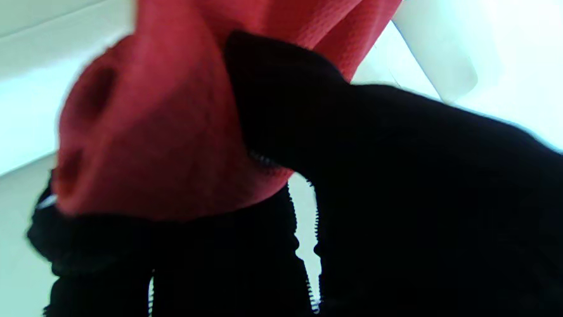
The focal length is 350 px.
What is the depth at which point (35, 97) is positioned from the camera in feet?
0.69

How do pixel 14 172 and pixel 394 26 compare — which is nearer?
pixel 14 172

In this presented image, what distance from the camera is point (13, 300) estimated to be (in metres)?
0.20

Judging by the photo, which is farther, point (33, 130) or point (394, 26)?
point (394, 26)

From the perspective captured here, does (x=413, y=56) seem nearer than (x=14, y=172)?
No

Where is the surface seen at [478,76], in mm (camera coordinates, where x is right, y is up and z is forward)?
(231, 97, 422)

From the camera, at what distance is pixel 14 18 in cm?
19.9

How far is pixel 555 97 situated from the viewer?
0.48 metres

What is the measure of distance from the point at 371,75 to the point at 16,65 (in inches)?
11.54

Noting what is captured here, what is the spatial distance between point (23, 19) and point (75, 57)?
0.04 meters

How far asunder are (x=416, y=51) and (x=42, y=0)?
342mm

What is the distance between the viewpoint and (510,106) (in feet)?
1.46

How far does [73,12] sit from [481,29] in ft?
1.42

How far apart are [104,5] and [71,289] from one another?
0.21 m

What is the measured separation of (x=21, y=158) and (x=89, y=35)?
90 millimetres

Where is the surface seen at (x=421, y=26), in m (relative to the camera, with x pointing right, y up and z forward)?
(0.150, 0.143, 0.382)

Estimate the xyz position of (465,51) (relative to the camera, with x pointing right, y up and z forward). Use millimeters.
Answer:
(211, 125, 412)

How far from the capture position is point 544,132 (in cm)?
47.3

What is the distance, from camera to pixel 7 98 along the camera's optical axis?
0.20 meters

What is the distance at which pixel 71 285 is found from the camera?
0.269ft

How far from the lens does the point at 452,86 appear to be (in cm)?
40.3
